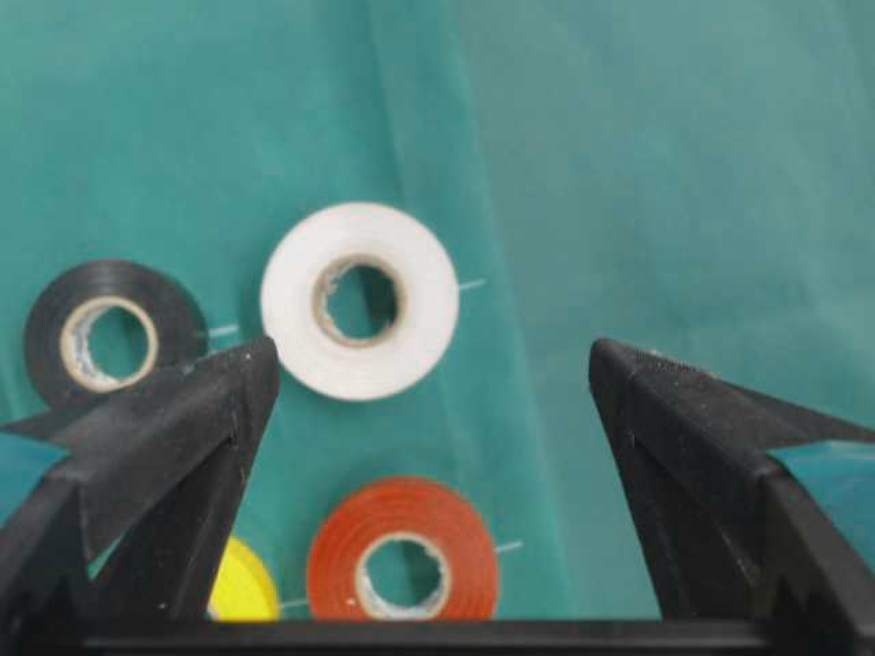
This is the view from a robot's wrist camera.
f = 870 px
Can you tell whether the tape seen at (x=338, y=238) is broader than 3.9 cm?
1. Yes
2. No
-> 1. Yes
